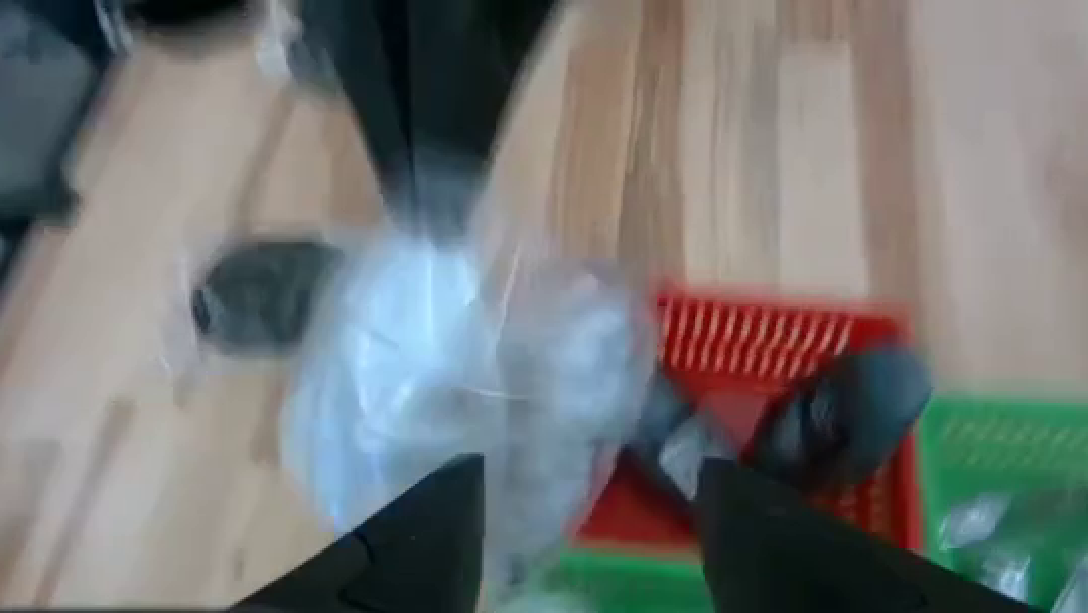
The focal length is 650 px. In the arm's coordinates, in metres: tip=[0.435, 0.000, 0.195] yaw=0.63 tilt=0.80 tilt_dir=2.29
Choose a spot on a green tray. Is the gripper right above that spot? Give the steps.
Green tray: pixel (645, 593)
Spot straight below the gripper: (592, 587)
Gap right in the image: about 0.022 m
Gap up in the image: about -0.001 m
Image right, in the arm's axes = (cos(yaw), sin(yaw)) = (cos(0.63), sin(0.63)) = (0.808, 0.589)
Image up, in the arm's axes = (-sin(yaw), cos(yaw)) = (-0.589, 0.808)
Move = gap right * image right + gap up * image up = 0.022 * (0.808, 0.589) + (-0.001) * (-0.589, 0.808) = (0.018, 0.012) m
Goal = tip + move = (0.435, 0.000) + (0.018, 0.012) = (0.453, 0.012) m
Distance to move = sqrt(0.018^2 + 0.012^2) = 0.022 m
Lined up (within 0.02 m)? 0.022 >= 0.02, so no
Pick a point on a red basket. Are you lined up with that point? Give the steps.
Red basket: pixel (740, 343)
Spot straight below the gripper: (592, 587)
Gap right in the image: about 0.073 m
Gap up in the image: about 0.108 m
Image right, in the arm's axes = (cos(yaw), sin(yaw)) = (cos(0.63), sin(0.63)) = (0.808, 0.589)
Image up, in the arm's axes = (-sin(yaw), cos(yaw)) = (-0.589, 0.808)
Move = gap right * image right + gap up * image up = 0.073 * (0.808, 0.589) + 0.108 * (-0.589, 0.808) = (-0.005, 0.130) m
Goal = tip + move = (0.435, 0.000) + (-0.005, 0.130) = (0.430, 0.130) m
Distance to move = sqrt((-0.005)^2 + 0.130^2) = 0.130 m
Lined up (within 0.02 m)? 0.130 >= 0.02, so no
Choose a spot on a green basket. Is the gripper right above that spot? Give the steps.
Green basket: pixel (1022, 446)
Spot straight below the gripper: (592, 587)
Gap right in the image: about 0.182 m
Gap up in the image: about 0.054 m
Image right, in the arm's axes = (cos(yaw), sin(yaw)) = (cos(0.63), sin(0.63)) = (0.808, 0.589)
Image up, in the arm's axes = (-sin(yaw), cos(yaw)) = (-0.589, 0.808)
Move = gap right * image right + gap up * image up = 0.182 * (0.808, 0.589) + 0.054 * (-0.589, 0.808) = (0.115, 0.151) m
Goal = tip + move = (0.435, 0.000) + (0.115, 0.151) = (0.550, 0.151) m
Distance to move = sqrt(0.115^2 + 0.151^2) = 0.190 m
Lined up (within 0.02 m)? 0.190 >= 0.02, so no
